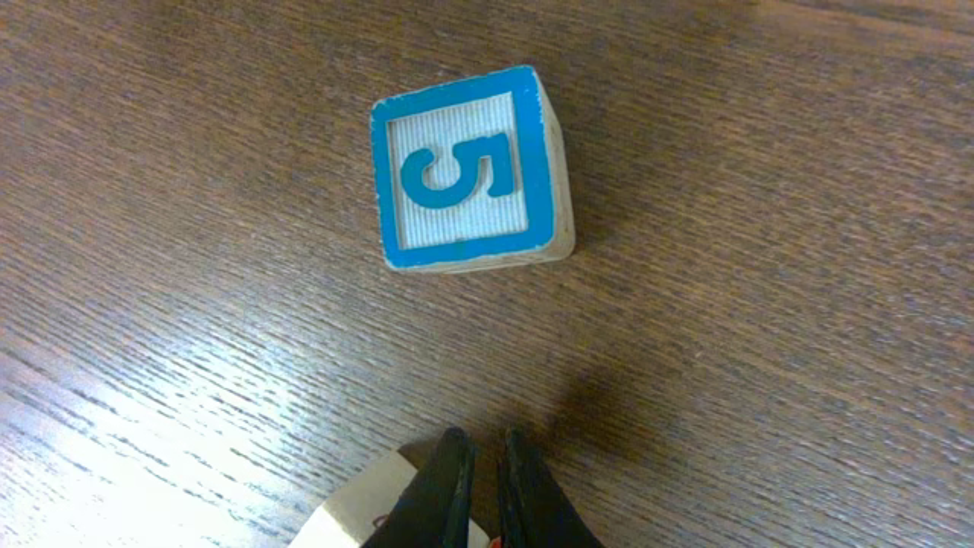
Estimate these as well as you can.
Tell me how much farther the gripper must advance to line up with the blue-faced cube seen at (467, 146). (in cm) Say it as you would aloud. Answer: One centimetre
